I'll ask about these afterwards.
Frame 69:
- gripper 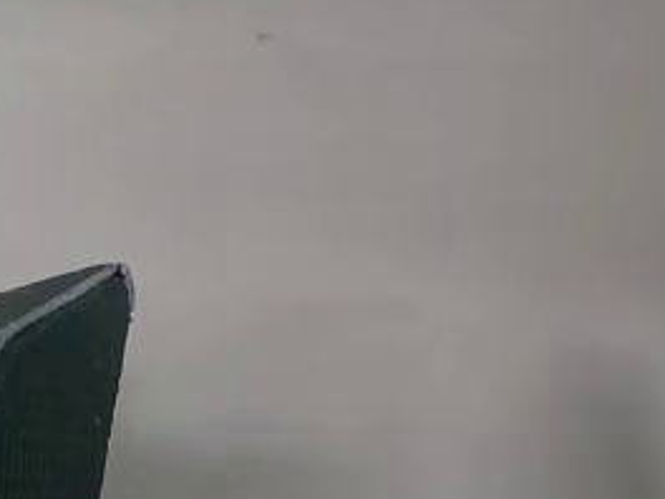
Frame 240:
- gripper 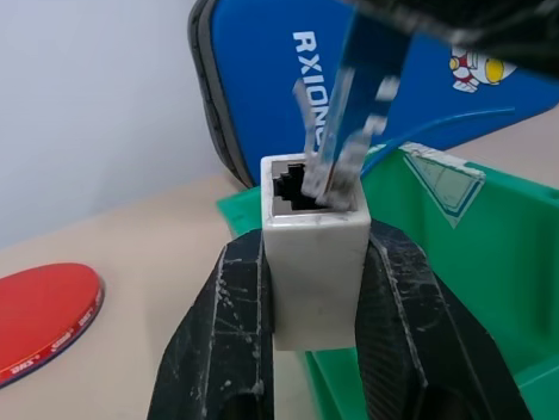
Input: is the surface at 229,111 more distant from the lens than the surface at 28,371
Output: yes
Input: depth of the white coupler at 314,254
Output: ~0.079 m
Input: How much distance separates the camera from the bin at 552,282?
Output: ~0.194 m
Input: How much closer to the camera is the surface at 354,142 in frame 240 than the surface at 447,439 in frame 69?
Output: 0.059 m
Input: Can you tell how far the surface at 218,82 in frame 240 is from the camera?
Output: ~0.382 m
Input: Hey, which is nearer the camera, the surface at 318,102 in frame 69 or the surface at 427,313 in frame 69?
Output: the surface at 427,313 in frame 69
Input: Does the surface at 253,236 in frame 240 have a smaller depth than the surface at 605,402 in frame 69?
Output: yes
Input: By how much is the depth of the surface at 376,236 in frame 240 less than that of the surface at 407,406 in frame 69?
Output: 0.050 m
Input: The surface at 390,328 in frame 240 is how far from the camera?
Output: ~0.064 m
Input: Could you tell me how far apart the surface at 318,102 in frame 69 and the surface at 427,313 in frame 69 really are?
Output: ~0.042 m
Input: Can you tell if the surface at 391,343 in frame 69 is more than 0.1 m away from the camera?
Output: yes
